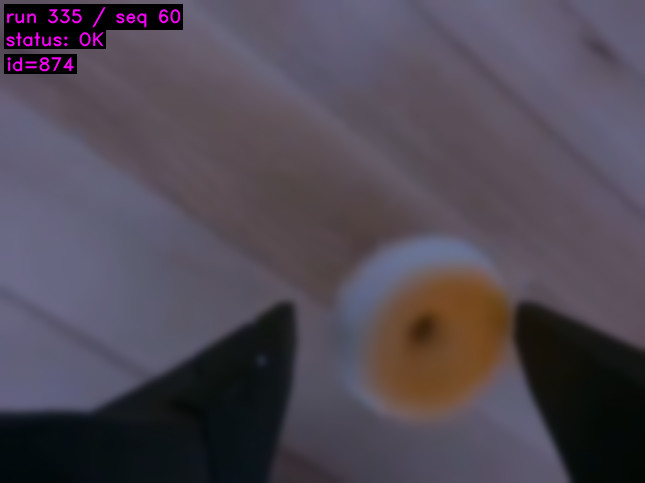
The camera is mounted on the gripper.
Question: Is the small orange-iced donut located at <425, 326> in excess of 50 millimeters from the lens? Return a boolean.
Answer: true

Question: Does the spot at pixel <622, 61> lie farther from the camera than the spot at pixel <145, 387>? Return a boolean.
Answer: true

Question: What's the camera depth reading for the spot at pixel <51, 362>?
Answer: 123 millimeters

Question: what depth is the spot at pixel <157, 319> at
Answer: 122 millimeters

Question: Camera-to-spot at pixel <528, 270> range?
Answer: 122 millimeters

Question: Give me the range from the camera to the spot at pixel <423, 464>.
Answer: 135 millimeters

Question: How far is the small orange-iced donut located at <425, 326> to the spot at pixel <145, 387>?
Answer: 69 millimeters

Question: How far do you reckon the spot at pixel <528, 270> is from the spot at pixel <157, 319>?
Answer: 104 millimeters

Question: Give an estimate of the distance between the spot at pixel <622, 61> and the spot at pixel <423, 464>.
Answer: 131 millimeters

